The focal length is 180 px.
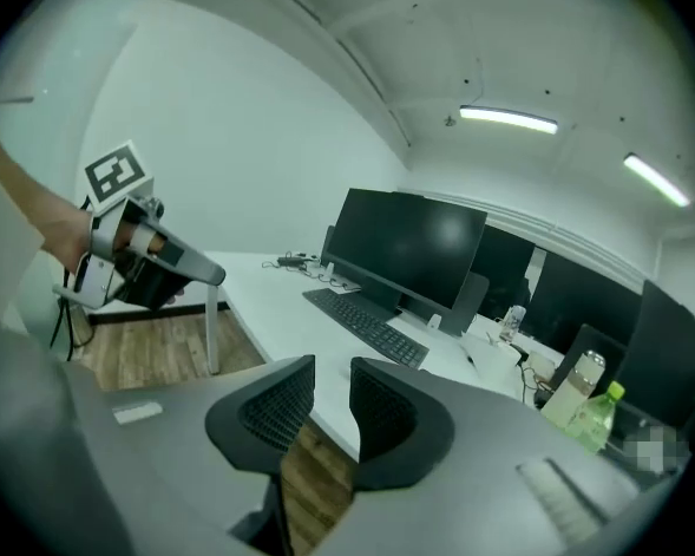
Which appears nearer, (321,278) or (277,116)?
(321,278)

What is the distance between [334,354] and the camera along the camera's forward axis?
0.37 m

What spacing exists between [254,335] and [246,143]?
1518 millimetres

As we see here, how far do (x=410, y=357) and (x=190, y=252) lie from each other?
46.3 cm

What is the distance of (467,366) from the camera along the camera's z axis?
44.7 cm

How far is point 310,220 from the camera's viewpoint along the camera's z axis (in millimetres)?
1848

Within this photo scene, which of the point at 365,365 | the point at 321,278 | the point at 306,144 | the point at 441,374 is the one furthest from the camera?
the point at 306,144

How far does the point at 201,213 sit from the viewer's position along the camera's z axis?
1046 millimetres

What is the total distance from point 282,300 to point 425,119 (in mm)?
3659

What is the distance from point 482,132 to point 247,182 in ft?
11.10

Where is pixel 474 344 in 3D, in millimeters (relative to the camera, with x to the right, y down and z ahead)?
(414, 215, 497)

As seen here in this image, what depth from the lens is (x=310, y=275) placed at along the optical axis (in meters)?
0.81

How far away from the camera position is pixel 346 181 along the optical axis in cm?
202.7

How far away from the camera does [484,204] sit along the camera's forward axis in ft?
7.58

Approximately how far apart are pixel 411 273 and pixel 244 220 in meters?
1.40

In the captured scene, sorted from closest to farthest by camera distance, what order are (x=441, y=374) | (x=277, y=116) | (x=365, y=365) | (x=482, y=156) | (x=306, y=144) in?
(x=365, y=365), (x=441, y=374), (x=277, y=116), (x=306, y=144), (x=482, y=156)

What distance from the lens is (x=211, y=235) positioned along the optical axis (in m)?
1.17

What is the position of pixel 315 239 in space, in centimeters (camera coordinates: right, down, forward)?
(-36.3, -44.6, 198.8)

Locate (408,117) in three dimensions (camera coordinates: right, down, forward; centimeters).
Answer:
(112.4, -282.9, 243.2)

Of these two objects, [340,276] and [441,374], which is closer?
[441,374]

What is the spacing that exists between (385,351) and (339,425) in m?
0.22

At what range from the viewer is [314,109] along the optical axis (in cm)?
135.4

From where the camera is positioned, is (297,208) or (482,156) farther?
(482,156)
